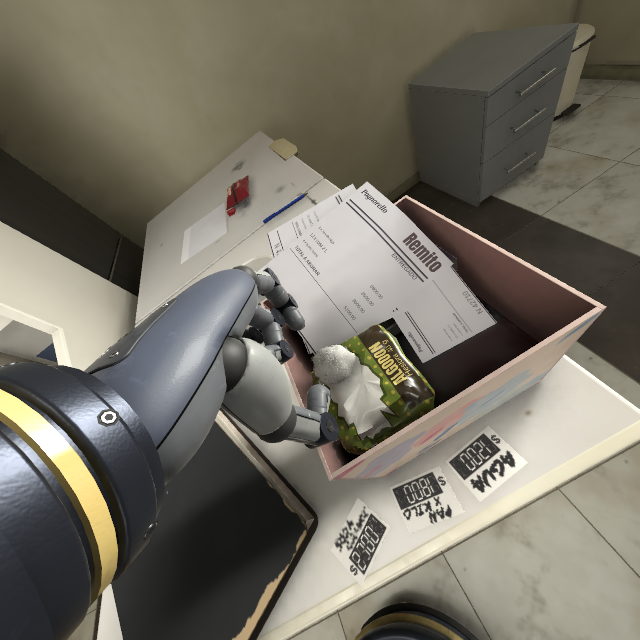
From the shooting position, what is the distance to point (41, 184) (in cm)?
89.8

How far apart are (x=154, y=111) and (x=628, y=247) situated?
2151 mm

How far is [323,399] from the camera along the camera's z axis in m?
0.155

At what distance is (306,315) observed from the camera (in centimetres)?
26.6

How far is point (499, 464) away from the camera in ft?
0.779

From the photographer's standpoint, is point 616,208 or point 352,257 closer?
point 352,257

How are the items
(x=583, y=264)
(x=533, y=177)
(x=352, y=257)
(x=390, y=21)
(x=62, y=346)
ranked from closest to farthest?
(x=352, y=257), (x=62, y=346), (x=583, y=264), (x=390, y=21), (x=533, y=177)

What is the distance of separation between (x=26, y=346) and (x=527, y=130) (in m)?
2.390

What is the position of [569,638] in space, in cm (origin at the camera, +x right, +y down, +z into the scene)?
(69.2, 88.4, 68.4)

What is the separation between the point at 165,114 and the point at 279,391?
5.034 feet

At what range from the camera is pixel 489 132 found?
3.851ft

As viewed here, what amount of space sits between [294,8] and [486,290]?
1550 mm

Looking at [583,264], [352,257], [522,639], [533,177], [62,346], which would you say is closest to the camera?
[352,257]

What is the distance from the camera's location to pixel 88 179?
114.5 centimetres

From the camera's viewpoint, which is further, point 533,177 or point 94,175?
point 533,177

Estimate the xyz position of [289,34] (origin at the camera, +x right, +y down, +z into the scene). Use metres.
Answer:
(-0.135, -1.263, 1.091)

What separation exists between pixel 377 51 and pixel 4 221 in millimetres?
1697

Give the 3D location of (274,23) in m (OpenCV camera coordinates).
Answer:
(-0.194, -1.265, 1.052)

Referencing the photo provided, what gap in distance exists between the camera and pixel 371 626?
2.414ft

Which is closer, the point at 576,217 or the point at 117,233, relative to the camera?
the point at 117,233

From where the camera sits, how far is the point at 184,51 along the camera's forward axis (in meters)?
1.006

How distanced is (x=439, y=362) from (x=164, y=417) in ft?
0.726

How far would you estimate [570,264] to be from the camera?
1134 millimetres
